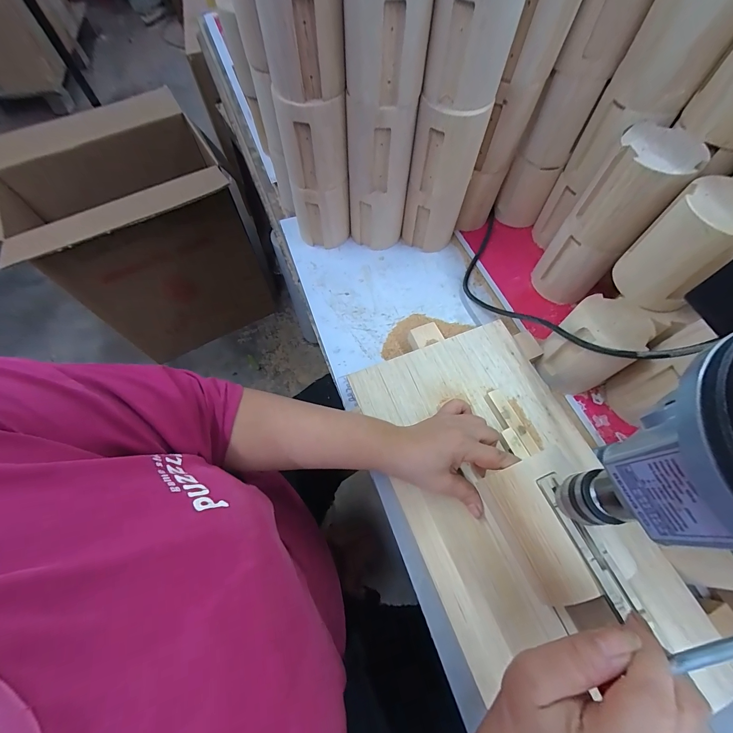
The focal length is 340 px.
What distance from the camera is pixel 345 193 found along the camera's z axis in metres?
0.465

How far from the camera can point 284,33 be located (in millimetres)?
423

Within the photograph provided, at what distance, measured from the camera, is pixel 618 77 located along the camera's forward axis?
36.9cm

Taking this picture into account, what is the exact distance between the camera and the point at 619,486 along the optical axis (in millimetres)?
175

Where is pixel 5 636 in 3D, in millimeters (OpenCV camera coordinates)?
(-125, 93, 118)

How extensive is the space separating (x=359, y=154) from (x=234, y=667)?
1.571 feet

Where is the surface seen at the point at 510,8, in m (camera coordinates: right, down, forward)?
(0.126, -0.314, 0.299)

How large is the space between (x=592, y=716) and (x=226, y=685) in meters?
0.176

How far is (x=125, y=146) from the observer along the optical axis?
852mm

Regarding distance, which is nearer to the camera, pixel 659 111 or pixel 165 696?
pixel 165 696

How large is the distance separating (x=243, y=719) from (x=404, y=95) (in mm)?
495

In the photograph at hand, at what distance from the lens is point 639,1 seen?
326 mm

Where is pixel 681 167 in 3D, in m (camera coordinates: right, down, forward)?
(0.295, -0.187, 0.320)

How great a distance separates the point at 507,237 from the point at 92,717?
635 millimetres

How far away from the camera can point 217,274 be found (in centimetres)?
97.1

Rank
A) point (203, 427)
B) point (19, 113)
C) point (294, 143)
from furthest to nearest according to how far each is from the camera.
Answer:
point (19, 113)
point (294, 143)
point (203, 427)

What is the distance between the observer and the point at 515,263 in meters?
0.524

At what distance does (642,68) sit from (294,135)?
362 mm

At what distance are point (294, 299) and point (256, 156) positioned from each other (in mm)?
422

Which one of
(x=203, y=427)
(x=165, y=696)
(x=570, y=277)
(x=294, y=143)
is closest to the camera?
(x=165, y=696)

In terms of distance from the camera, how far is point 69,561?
143 mm

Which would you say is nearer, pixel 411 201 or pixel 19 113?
pixel 411 201

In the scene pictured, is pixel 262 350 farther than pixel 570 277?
Yes
